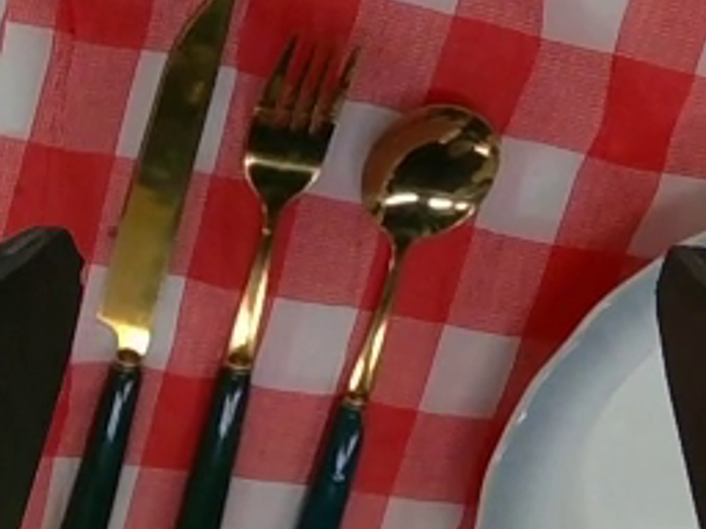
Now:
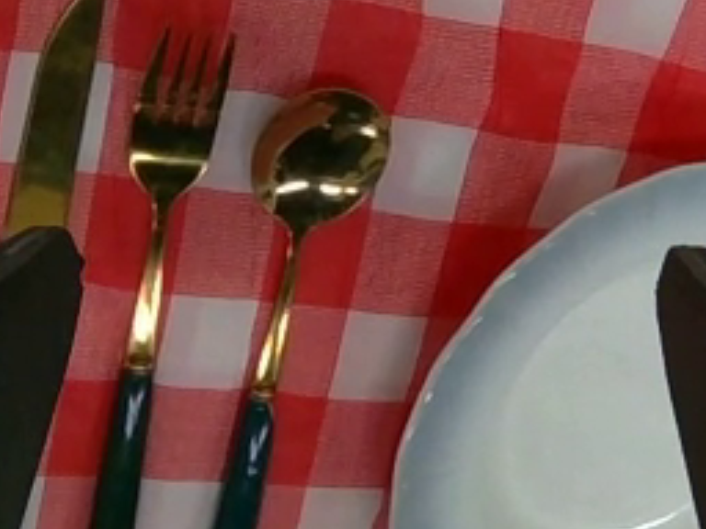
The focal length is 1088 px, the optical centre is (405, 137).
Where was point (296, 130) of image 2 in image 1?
[410, 144]
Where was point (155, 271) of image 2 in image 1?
[261, 273]
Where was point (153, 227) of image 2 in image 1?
[262, 230]
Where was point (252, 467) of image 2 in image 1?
[339, 473]
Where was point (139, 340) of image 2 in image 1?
[239, 340]
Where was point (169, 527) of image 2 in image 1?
[253, 526]
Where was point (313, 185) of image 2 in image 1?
[421, 199]
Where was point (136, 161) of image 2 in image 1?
[250, 164]
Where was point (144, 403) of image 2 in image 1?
[240, 403]
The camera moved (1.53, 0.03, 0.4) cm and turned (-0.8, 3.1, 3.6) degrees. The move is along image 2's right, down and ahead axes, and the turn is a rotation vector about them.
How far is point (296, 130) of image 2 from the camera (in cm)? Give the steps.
Match in image 1: (410, 144)
Lens distortion: small
Corrected for the turn = (410, 144) rotated by (0.8, -3.1, -3.6) degrees = (351, 130)
Shift in x = 351 - 296 = 55 px
Pixels from centre = 351 - 405 = -54 px
Depth = (focal length × move right - pixels from centre × move ahead) / shift = (1088 × 1.53 - (-54) × 0.4) / 55 = (1664.64 - (-21.6)) / 55 = 1686.24 / 55 = 30.7 cm
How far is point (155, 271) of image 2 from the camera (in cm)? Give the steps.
Match in image 1: (261, 273)
Lens distortion: small
Corrected for the turn = (261, 273) rotated by (0.8, -3.1, -3.6) degrees = (209, 269)
Shift in x = 209 - 155 = 54 px
Pixels from centre = 209 - 405 = -196 px
Depth = (focal length × move right - pixels from centre × move ahead) / shift = (1088 × 1.53 - (-196) × 0.4) / 54 = (1664.64 - (-78.4)) / 54 = 1743.04 / 54 = 32.3 cm
